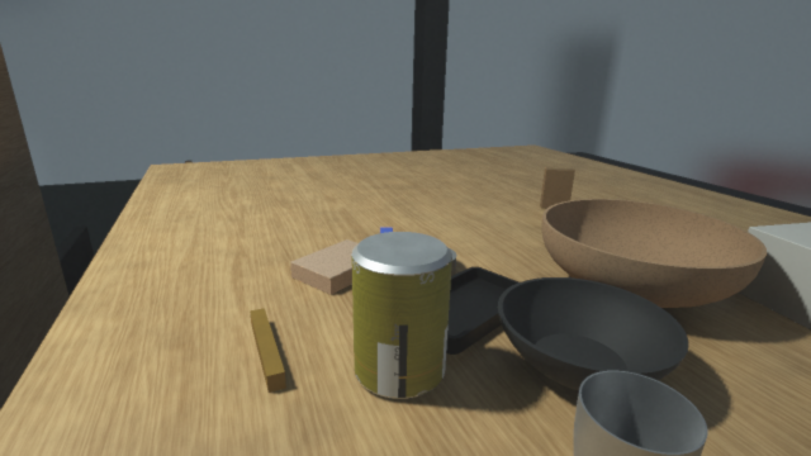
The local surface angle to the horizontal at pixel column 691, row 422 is 89°.
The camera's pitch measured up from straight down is 70°.
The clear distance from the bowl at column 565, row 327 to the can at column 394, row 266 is 4.4 cm.
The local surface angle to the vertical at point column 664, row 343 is 32°.
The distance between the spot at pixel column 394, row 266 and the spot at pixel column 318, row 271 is 21.2 cm.
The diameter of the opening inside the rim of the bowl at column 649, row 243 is 20.8 cm.
